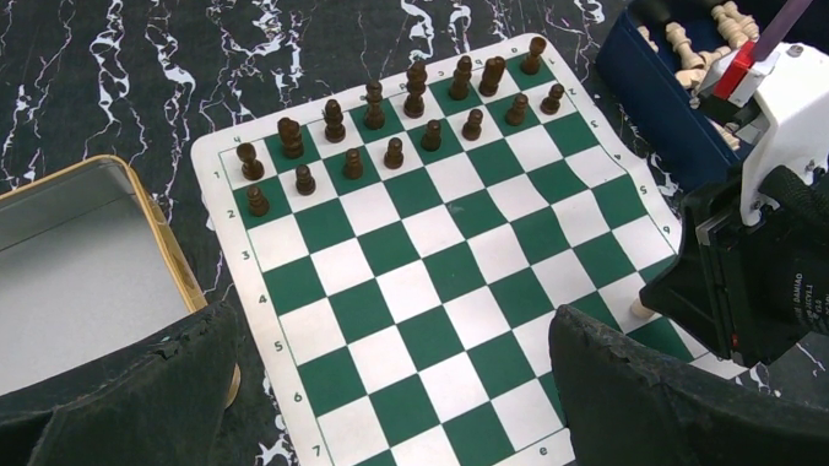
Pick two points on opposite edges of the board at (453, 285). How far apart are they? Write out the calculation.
True size ~ 33.2 cm
Endpoints: (261, 356), (668, 208)
Size in pixels = sqrt((668 - 261)**2 + (356 - 208)**2) = 433 px
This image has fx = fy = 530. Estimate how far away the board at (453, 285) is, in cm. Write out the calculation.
Depth = focal length * true size / size in pixels = 530 * 33.2 / 433 = 40.6 cm
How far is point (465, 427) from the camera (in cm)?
34.9
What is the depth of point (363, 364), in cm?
36.2
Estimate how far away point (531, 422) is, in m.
0.353
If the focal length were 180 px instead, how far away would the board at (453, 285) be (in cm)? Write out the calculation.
Depth = focal length * true size / size in pixels = 180 * 33.2 / 433 = 13.8 cm
